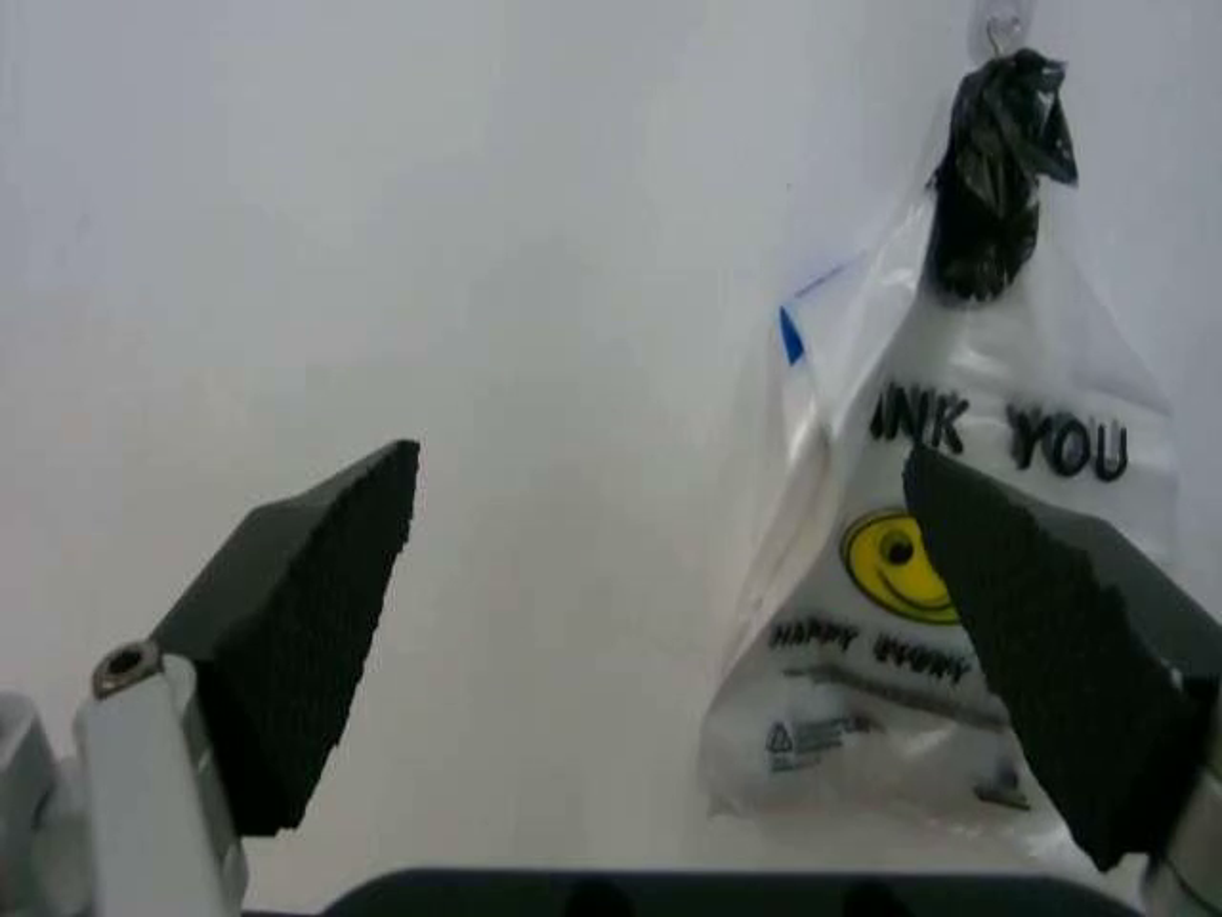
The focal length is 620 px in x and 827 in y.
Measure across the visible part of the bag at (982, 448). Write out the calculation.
True span ≈ 28.9 cm
Opposite edges: (781, 412), (1175, 484)
Span in pixels = sqrt((1175 - 781)^2 + (484 - 412)^2) = 401 px
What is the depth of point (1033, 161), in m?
0.388
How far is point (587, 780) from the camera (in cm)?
53.0
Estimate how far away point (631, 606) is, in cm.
49.6
